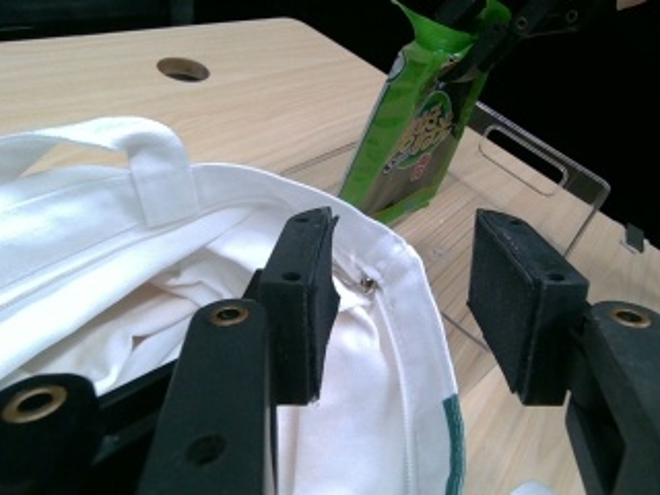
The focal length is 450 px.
Query: ok so point (543, 281) and point (557, 166), which one is further away from the camera in this shot
Answer in JSON.
Result: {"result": "point (557, 166)"}
Query: what is distance of point (81, 229) to the camera
Give it in cm. Answer in JSON.
Result: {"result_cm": 19.5}
Query: Need depth of point (411, 438) from the camera. Give it in cm. Answer in JSON.
Result: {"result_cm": 17.6}
Query: Say the depth of point (310, 434). Give it in cm. Answer in JSON.
Result: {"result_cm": 20.3}
